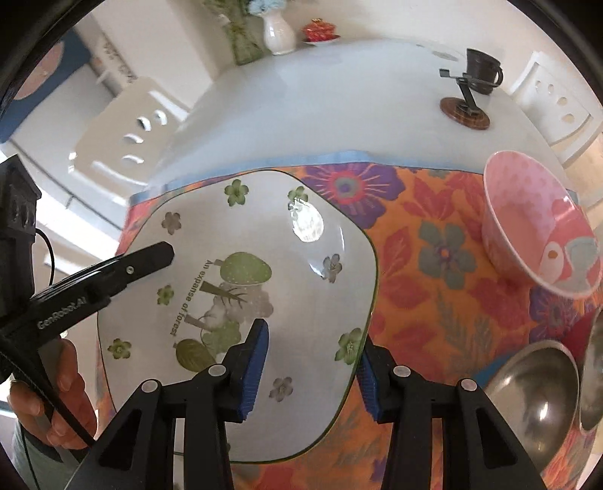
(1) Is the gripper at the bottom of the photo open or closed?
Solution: It is open.
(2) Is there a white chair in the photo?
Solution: Yes, there is.
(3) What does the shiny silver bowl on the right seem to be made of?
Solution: It seems to be made of metal, likely stainless steel.
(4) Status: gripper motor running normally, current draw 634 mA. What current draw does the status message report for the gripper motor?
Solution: 634 mA
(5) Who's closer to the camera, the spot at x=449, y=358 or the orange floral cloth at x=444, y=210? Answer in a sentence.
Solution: For the spot at x=449, y=358 versus the orange floral cloth at x=444, y=210, closer to the camera is the spot at x=449, y=358.
